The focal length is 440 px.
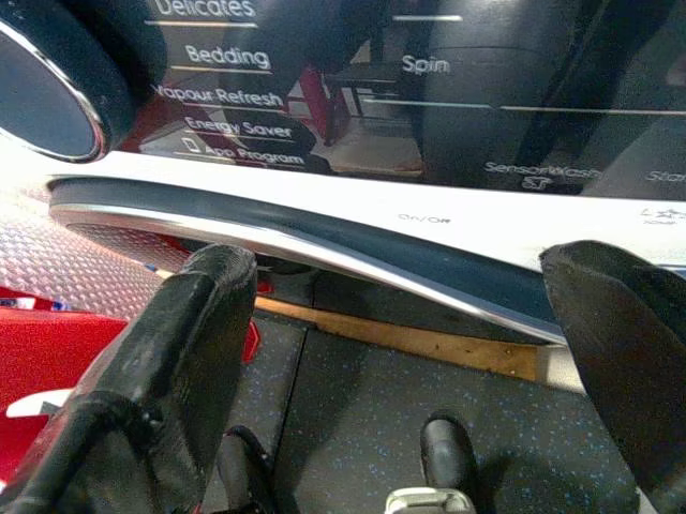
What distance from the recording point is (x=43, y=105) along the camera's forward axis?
0.361 feet

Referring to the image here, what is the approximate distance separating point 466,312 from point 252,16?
12.6 cm

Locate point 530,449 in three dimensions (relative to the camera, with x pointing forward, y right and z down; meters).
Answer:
(0.587, 0.254, 0.269)

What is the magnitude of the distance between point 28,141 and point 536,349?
674 mm

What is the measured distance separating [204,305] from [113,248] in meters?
0.299

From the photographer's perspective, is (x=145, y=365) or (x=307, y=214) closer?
(x=145, y=365)

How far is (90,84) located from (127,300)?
23.7 cm

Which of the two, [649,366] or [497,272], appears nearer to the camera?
[649,366]

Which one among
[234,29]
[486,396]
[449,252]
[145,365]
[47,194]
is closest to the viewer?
[145,365]

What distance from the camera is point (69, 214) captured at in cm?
24.6

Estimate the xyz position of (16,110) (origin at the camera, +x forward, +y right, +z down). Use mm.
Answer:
(115, -87, -38)

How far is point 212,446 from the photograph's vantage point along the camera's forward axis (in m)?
0.074

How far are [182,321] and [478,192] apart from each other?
0.291 ft

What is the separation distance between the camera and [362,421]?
2.113ft

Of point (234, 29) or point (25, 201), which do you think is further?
point (25, 201)

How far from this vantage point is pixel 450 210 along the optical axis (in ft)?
0.445

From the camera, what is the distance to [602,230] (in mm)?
128

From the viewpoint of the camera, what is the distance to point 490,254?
0.546ft

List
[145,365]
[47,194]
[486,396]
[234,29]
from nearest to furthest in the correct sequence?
[145,365], [234,29], [47,194], [486,396]

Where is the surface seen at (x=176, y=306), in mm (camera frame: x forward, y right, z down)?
(67, -26, 9)

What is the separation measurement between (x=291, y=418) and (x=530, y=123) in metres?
0.655

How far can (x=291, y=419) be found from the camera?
0.672 m

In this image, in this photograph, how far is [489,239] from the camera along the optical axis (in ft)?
0.498
